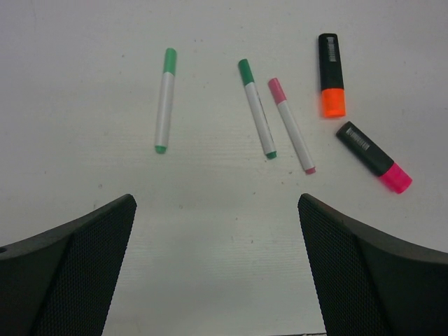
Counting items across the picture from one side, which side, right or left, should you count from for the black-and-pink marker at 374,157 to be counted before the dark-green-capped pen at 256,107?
right
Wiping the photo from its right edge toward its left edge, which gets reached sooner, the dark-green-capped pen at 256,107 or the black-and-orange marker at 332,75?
the black-and-orange marker
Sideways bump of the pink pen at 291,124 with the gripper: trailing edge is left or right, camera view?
left
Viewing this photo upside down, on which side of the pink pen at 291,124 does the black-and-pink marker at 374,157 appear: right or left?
left
